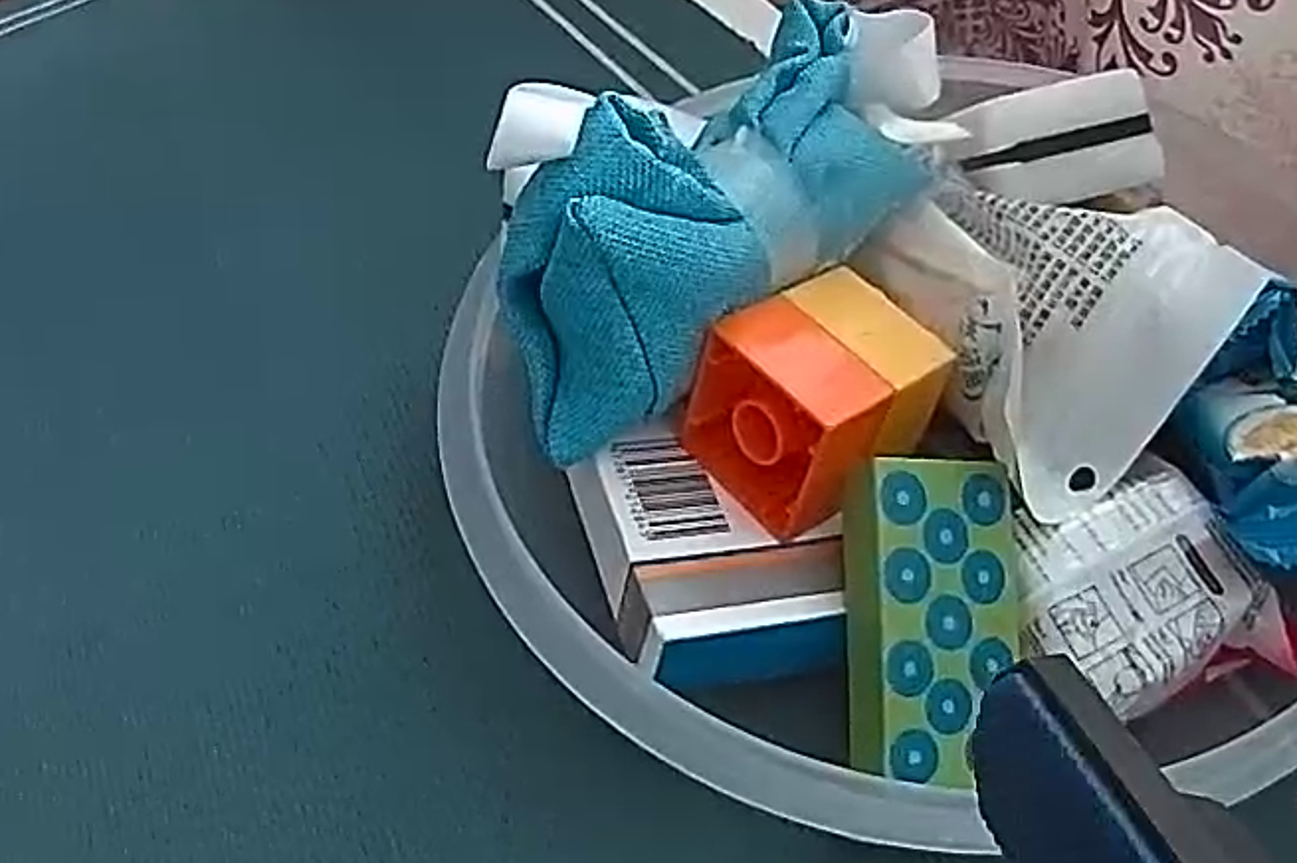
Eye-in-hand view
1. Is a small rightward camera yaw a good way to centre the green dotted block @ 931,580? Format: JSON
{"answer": "yes"}
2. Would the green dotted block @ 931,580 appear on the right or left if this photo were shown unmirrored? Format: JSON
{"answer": "right"}
